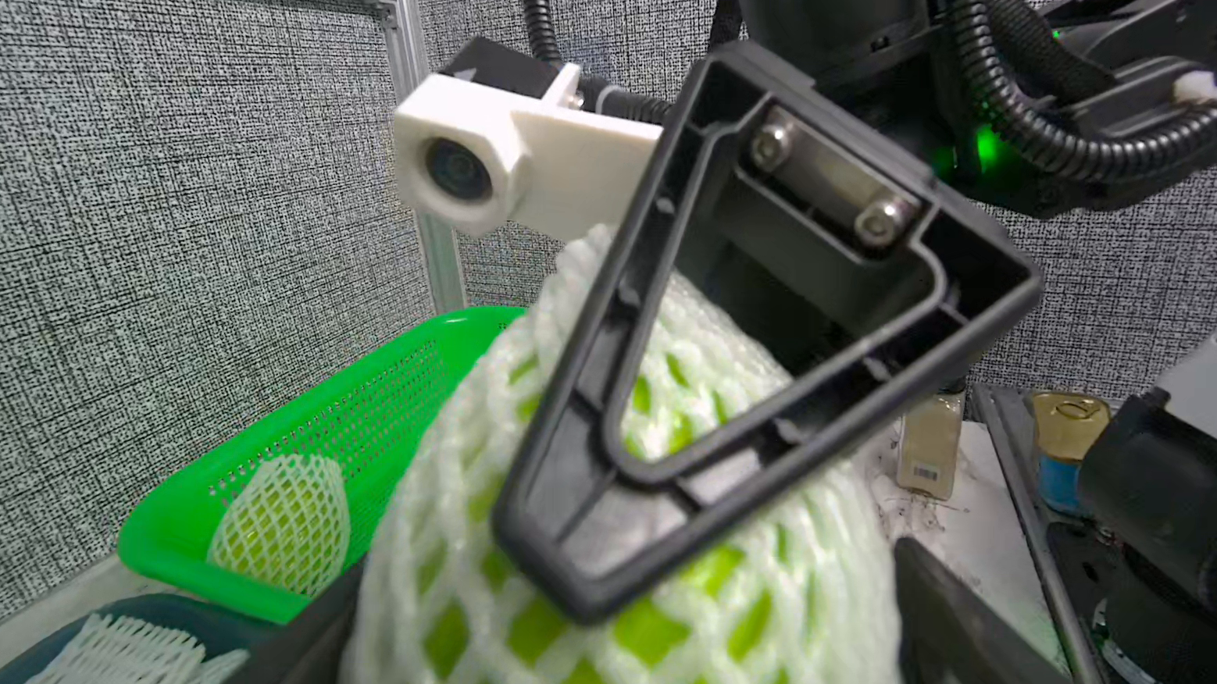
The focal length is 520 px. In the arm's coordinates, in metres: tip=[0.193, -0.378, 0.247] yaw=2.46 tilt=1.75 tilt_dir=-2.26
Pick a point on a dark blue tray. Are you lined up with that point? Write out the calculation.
Dark blue tray: pixel (221, 629)
Spot straight below the gripper: (637, 562)
Gap right in the image ≈ -0.239 m
Gap up in the image ≈ 0.144 m (measured parallel to the ground, though from here the point appears below the landing spot)
Image right, in the arm's axes = (cos(yaw), sin(yaw)) = (cos(2.46), sin(2.46)) = (-0.777, 0.630)
Image up, in the arm's axes = (-sin(yaw), cos(yaw)) = (-0.630, -0.777)
Move = gap right × image right + gap up × image up = -0.239 × (-0.777, 0.630) + 0.144 × (-0.630, -0.777) = (0.095, -0.262) m
Target = tip + move = (0.193, -0.378) + (0.095, -0.262) = (0.288, -0.640) m
Length of the move = √(0.095² + (-0.262)²) = 0.279 m
Lined up (within 0.02 m)? 0.279 ≥ 0.02, so no
